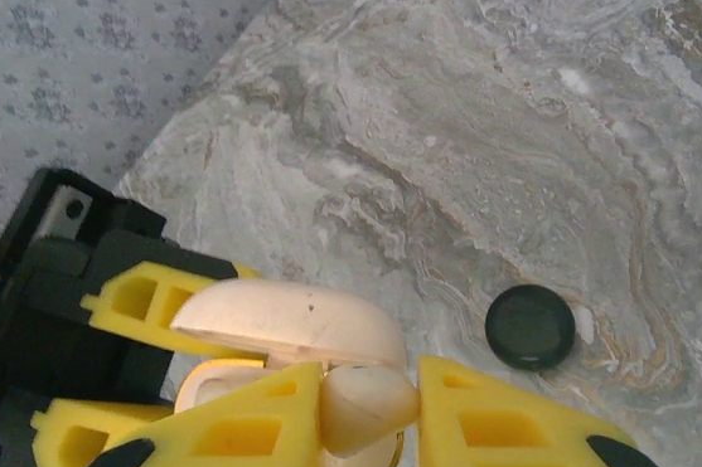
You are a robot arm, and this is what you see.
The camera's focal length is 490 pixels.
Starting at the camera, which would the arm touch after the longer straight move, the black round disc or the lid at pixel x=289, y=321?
the black round disc
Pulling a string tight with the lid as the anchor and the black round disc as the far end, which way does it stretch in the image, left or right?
right
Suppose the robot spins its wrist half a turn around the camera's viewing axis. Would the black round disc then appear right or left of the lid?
left
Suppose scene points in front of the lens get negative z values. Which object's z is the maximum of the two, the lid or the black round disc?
the lid
